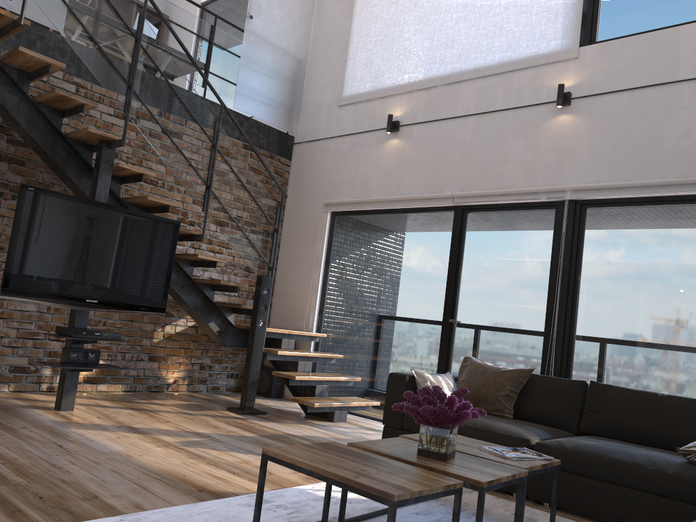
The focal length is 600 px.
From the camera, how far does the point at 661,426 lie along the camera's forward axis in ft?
11.7

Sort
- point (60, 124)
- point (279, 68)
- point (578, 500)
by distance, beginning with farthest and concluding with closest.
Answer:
point (279, 68)
point (60, 124)
point (578, 500)

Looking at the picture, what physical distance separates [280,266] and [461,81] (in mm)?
2783

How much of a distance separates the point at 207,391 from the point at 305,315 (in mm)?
1272

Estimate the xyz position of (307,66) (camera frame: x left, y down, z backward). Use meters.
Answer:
(0.47, -2.38, -7.04)

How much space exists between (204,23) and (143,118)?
213 cm

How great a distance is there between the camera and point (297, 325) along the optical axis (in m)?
6.51

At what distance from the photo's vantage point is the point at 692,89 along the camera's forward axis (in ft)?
13.9

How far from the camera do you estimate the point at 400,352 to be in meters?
5.65

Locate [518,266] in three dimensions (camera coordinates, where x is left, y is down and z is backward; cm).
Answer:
(-142, -3, -501)

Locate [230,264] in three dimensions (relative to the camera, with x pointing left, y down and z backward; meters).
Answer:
(1.25, -0.06, -6.37)

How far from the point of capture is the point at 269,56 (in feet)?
21.7

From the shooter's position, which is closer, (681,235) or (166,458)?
(166,458)

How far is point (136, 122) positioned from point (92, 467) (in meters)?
2.59

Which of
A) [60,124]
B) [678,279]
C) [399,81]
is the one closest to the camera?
[678,279]

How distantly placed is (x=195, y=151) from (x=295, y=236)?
6.72 ft

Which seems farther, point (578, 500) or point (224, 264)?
point (224, 264)

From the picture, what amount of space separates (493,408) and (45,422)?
2.95m

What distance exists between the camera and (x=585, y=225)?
15.4 feet

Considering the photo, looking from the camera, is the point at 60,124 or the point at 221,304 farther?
the point at 221,304

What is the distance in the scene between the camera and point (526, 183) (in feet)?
16.3

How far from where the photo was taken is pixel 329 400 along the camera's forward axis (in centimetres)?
529

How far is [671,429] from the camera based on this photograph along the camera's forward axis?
3535 millimetres
